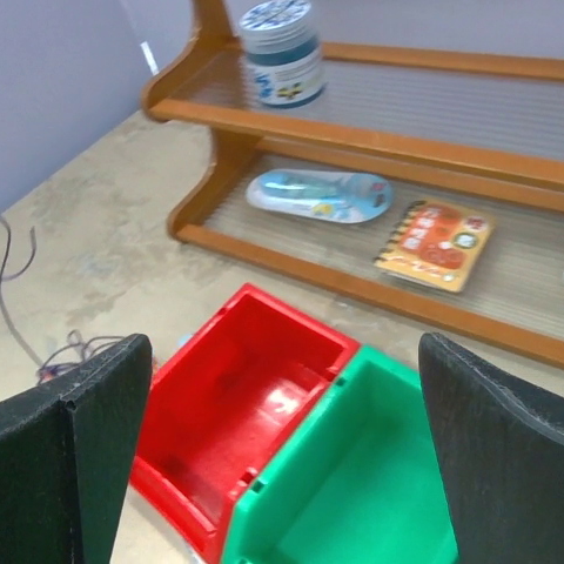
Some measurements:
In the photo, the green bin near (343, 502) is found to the right of the gripper.
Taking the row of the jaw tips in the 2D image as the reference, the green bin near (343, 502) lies below it.
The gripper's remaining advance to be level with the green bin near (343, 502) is 3 cm.
